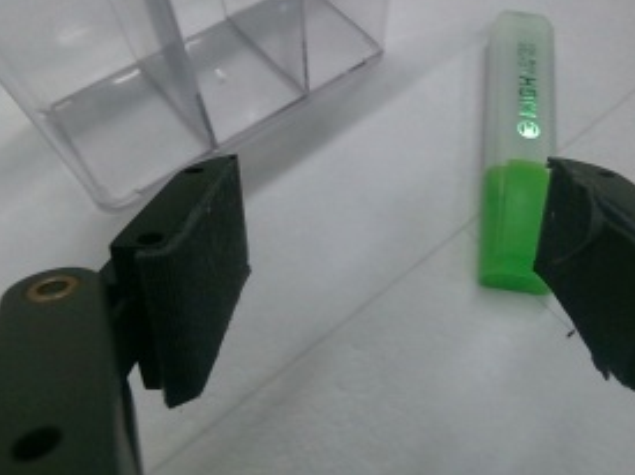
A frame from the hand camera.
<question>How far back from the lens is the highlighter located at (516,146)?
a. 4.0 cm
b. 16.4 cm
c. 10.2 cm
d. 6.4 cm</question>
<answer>b</answer>
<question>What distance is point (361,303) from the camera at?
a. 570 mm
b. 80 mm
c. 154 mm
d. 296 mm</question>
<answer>c</answer>
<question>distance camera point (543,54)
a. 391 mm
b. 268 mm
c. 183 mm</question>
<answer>c</answer>
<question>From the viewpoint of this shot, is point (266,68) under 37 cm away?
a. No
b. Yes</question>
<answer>b</answer>
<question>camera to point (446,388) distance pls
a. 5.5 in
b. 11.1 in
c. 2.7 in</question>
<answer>a</answer>
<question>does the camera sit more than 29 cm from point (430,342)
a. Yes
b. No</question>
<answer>b</answer>
